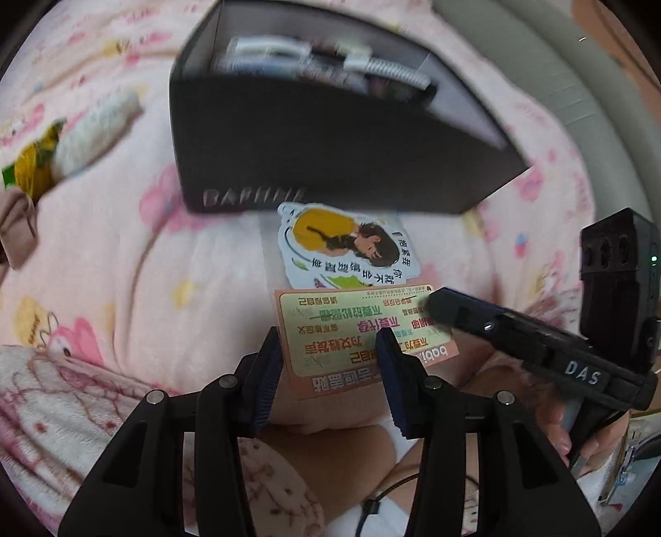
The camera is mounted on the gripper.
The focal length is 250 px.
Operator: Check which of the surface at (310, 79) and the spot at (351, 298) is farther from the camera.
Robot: the spot at (351, 298)
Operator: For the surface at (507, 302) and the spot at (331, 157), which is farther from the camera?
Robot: the surface at (507, 302)
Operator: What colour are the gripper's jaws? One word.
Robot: Black
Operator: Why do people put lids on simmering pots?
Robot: To keep heat and steam in.
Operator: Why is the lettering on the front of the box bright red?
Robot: It isn't red; it's pale grey.
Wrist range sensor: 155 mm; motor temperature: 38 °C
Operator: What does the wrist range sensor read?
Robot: The wrist range sensor reads 155 mm.
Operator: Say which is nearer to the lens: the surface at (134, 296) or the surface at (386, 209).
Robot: the surface at (134, 296)
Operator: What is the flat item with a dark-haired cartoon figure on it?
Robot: It looks like a cartoon sticker with a white border.
